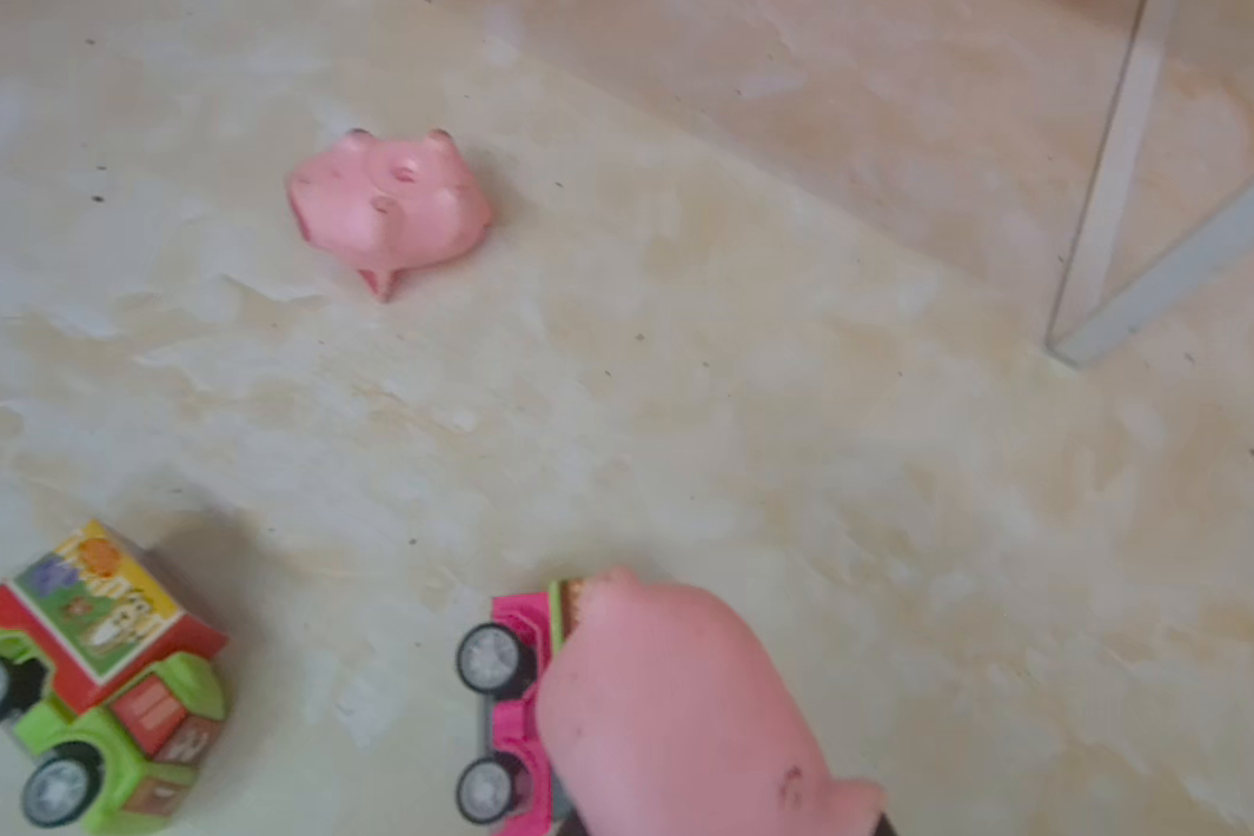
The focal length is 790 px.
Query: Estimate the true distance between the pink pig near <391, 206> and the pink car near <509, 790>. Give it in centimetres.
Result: 12.7 centimetres
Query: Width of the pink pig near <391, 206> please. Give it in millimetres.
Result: 42 millimetres
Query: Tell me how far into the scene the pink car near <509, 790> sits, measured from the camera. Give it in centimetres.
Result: 15.1 centimetres
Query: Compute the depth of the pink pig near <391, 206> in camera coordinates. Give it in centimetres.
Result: 19.2 centimetres
